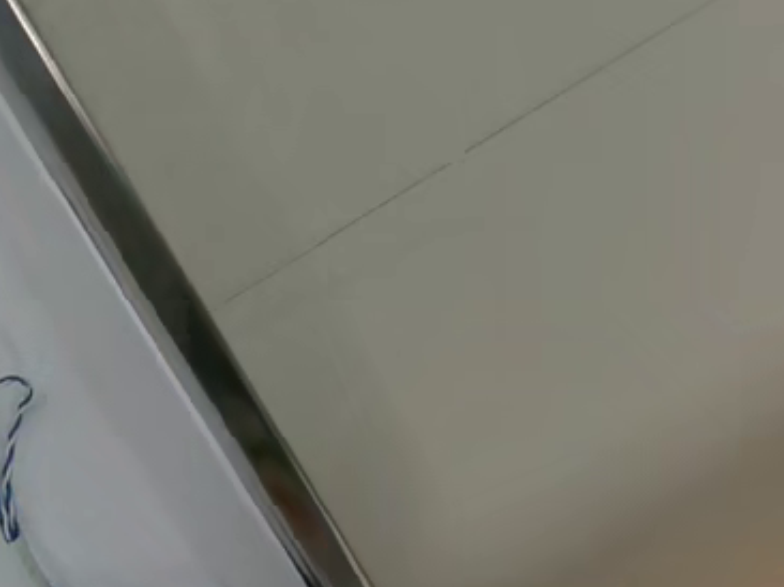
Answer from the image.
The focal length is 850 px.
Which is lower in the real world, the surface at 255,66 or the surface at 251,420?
the surface at 255,66
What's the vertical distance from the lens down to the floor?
~248 millimetres
